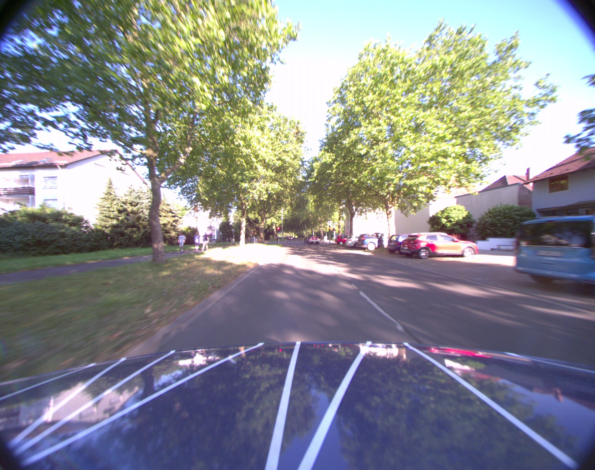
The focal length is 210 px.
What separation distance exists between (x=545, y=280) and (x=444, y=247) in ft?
23.9

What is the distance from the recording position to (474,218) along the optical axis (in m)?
25.1

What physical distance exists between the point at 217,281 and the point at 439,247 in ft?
38.8

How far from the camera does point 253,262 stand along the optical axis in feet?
40.4

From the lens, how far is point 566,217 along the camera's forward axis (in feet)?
50.0

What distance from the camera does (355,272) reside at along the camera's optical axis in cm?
919

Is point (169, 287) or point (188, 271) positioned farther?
point (188, 271)

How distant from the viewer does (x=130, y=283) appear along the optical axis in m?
6.72

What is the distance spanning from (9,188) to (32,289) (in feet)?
113

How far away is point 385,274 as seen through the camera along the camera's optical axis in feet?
28.2

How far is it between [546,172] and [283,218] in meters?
56.3

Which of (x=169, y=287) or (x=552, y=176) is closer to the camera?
(x=169, y=287)

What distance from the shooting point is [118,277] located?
7.50 metres

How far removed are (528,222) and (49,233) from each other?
135ft

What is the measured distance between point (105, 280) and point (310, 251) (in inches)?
627

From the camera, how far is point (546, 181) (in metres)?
17.6

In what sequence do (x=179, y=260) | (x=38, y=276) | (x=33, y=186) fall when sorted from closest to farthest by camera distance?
(x=38, y=276)
(x=179, y=260)
(x=33, y=186)

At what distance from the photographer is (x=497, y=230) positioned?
1915 cm

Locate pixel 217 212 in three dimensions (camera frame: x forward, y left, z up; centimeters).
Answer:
(3464, 1355, 413)

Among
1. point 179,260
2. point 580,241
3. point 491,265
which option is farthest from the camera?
point 179,260

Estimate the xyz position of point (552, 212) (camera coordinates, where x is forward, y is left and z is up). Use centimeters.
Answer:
(1547, -1881, 186)

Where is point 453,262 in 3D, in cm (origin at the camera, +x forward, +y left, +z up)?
(1096, -809, -132)

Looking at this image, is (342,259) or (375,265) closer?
(375,265)
